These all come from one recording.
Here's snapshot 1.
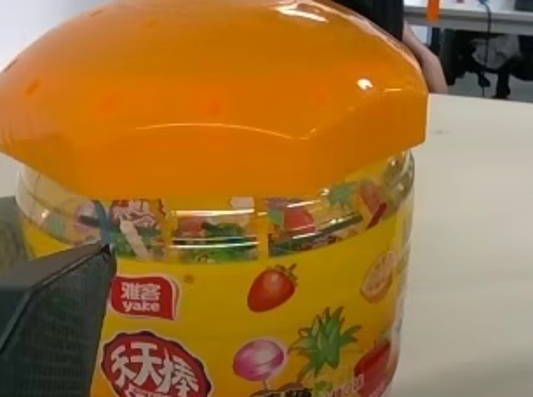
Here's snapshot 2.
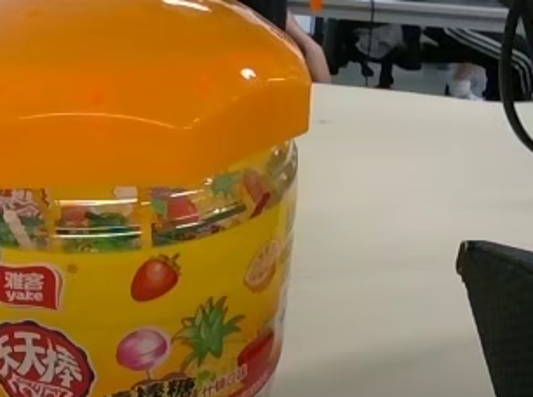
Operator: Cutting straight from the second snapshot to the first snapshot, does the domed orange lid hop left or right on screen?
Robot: right
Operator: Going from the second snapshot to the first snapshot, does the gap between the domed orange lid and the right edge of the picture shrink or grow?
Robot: shrink
